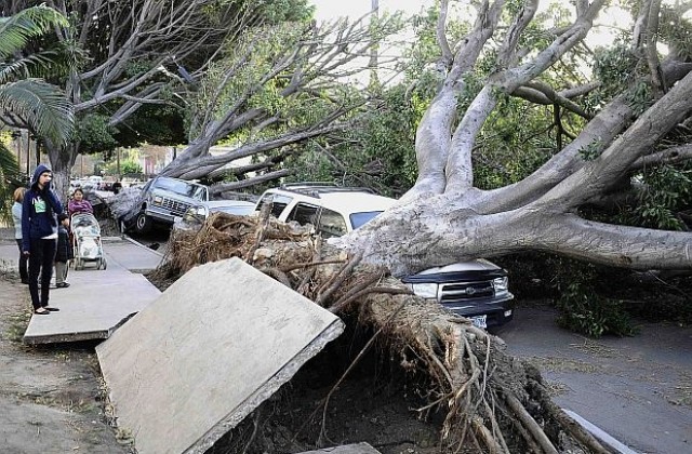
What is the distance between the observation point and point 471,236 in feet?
31.3

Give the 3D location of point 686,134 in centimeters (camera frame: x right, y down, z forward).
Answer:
(480, -130, 995)

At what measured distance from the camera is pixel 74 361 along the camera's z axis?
23.7 ft

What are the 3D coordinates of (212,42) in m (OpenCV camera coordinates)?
(-5.03, -6.94, 26.58)

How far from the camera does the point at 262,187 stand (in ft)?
78.8

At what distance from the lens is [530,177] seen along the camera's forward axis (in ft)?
32.6

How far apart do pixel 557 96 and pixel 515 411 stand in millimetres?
7680

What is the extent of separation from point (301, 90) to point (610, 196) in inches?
574

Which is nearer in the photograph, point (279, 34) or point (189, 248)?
point (189, 248)

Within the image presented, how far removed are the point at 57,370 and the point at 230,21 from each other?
20673mm

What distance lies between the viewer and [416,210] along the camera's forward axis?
9820 millimetres

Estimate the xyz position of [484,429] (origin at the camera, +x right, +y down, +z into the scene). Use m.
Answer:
(0.88, 1.29, 4.48)

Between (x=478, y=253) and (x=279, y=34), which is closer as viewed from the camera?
(x=478, y=253)

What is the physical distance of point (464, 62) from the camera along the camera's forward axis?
12328 mm

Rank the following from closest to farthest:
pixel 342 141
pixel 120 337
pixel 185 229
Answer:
pixel 120 337
pixel 185 229
pixel 342 141

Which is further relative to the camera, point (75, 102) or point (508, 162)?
point (75, 102)

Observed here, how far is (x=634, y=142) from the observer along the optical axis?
834cm

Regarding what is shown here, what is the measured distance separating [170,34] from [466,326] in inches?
845

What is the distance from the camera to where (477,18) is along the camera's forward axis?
41.3ft

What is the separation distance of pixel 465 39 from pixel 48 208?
25.5 ft

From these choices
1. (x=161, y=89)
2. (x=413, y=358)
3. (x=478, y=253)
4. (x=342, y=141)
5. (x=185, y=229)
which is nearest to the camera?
(x=413, y=358)

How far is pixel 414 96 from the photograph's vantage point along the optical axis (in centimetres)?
1395

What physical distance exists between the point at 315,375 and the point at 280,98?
15.4m
